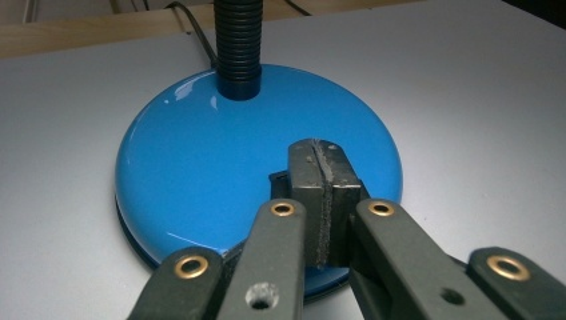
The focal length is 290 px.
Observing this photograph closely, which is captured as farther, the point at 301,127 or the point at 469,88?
the point at 469,88

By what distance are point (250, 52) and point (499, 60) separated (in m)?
0.258

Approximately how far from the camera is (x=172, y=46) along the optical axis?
0.237m

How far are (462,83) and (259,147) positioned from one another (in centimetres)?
19.8

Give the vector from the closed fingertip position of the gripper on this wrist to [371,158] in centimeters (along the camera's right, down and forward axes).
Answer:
(3.3, -0.3, 2.7)

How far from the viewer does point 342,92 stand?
0.556 ft

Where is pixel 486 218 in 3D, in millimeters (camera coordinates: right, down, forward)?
(109, 31, 155)

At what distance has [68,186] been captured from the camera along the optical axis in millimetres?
143

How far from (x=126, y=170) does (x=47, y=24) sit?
27.1cm

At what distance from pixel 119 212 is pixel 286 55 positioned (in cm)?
17.4

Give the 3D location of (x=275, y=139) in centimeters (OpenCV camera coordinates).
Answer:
(-0.4, -1.0, 14.1)

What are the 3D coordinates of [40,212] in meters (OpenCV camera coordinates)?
(-0.112, 0.024, 0.133)

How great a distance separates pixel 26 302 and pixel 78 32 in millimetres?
269

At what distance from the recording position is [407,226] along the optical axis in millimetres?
64

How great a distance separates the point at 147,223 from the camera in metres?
0.112

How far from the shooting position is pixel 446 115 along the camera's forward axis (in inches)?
8.23

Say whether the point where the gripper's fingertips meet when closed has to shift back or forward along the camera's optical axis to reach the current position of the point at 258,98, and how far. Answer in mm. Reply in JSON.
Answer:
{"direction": "forward", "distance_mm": 49}

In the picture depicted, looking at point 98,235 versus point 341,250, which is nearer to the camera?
point 341,250

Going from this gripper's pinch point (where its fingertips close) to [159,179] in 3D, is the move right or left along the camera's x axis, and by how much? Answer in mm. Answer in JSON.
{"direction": "left", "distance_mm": 62}

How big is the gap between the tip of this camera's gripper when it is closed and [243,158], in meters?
0.035

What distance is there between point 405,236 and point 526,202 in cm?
15.5

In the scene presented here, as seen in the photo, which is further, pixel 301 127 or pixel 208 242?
pixel 301 127

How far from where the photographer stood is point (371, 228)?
2.53 inches

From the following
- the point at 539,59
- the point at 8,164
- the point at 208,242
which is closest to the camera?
the point at 208,242

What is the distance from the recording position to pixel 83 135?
166 millimetres

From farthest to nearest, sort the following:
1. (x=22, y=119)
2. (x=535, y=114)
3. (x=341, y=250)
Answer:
(x=535, y=114)
(x=22, y=119)
(x=341, y=250)

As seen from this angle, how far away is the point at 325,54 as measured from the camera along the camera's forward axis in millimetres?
248
